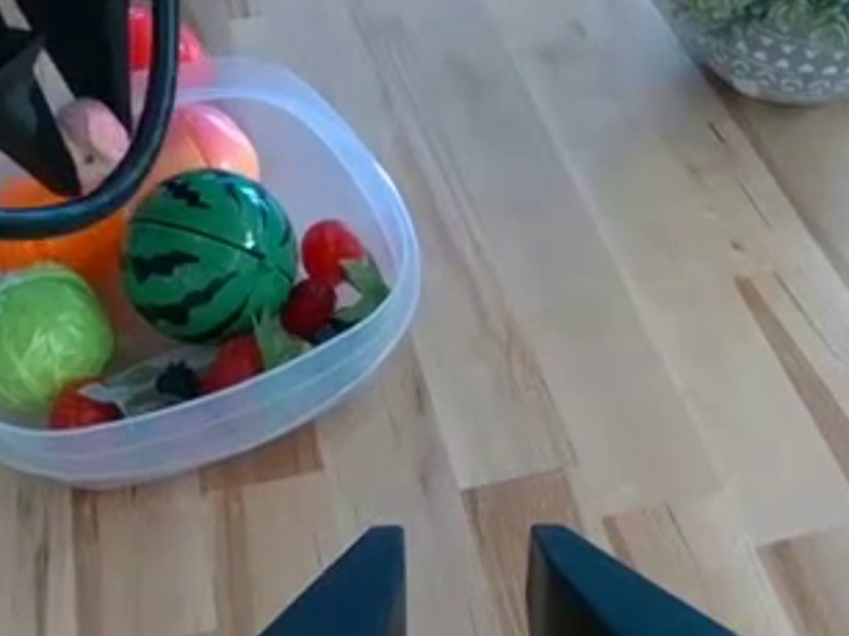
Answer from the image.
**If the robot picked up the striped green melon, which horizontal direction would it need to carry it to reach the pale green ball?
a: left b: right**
a

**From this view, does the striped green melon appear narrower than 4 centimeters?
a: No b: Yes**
a

